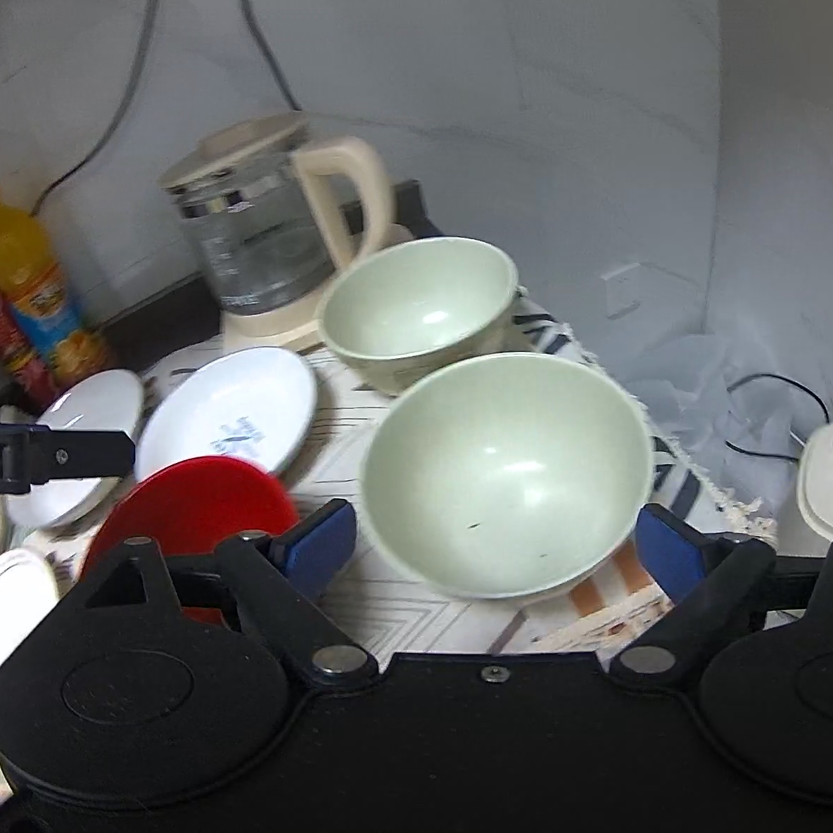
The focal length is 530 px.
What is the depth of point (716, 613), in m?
0.07
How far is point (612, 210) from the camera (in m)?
0.80
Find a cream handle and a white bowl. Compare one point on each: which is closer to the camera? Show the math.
Cream handle: pixel (352, 157), depth ≈ 37.7 cm
White bowl: pixel (509, 472), depth ≈ 32.8 cm
Comparison: 32.8 < 37.7
Closer: white bowl
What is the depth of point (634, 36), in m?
0.61
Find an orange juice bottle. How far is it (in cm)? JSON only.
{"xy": [71, 358], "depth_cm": 44.1}
